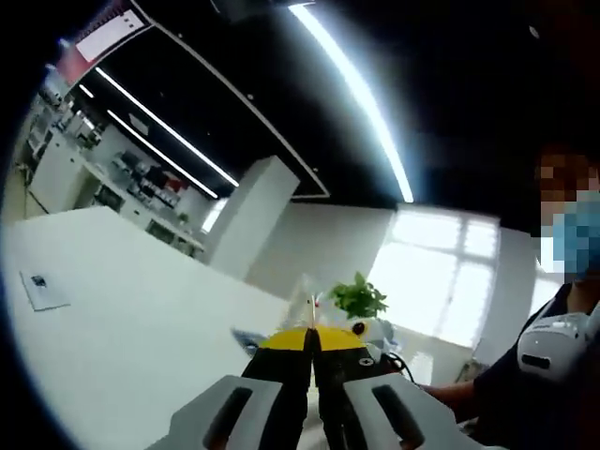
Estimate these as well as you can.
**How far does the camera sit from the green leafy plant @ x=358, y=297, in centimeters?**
108.8 cm.

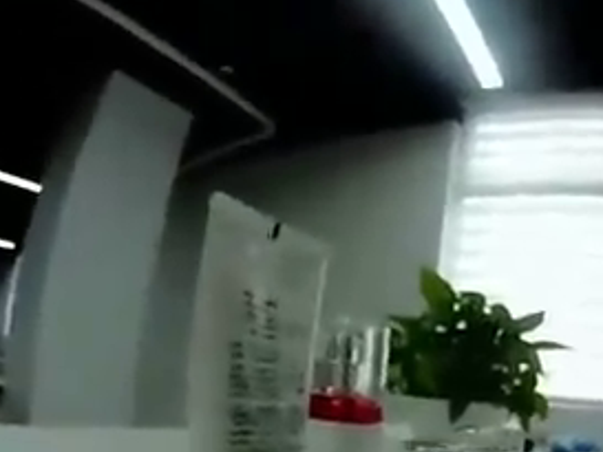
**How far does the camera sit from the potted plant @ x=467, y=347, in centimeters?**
76.0 cm.

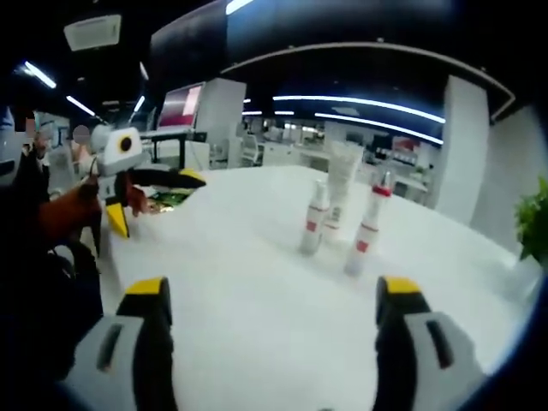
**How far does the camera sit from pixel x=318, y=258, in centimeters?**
30.3 cm.

